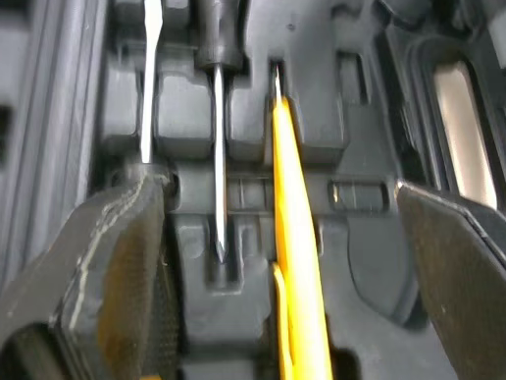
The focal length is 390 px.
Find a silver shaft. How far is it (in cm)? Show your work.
Pixel: (219, 87)
Edge pixels: (217, 66), (221, 262)
Size in the image = sqrt((221 - 217)^2 + (262 - 66)^2) = 196 px
True size ≈ 7.4 cm
Depth = focal length * true size / size in the image = 390 * 7.4 / 196 = 14.7 cm
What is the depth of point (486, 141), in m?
0.18
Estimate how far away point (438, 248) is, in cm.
8.3
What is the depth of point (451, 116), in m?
0.18
